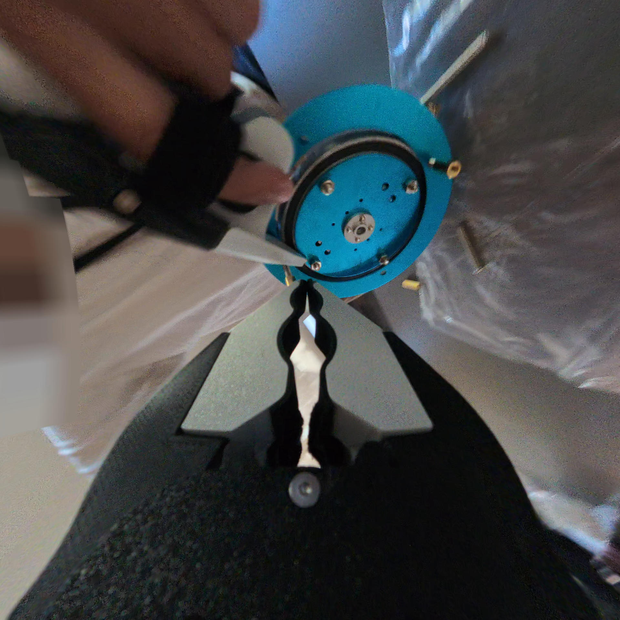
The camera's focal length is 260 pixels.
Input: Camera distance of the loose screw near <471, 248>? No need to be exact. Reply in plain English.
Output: It's roughly 7 inches from the lens.
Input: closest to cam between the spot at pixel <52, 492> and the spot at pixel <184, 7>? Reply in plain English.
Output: The spot at pixel <184, 7> is in front.
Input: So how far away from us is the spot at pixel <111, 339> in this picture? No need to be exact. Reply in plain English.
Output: About 11 inches from the camera.
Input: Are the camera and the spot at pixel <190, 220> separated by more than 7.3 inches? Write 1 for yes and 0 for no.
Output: 0
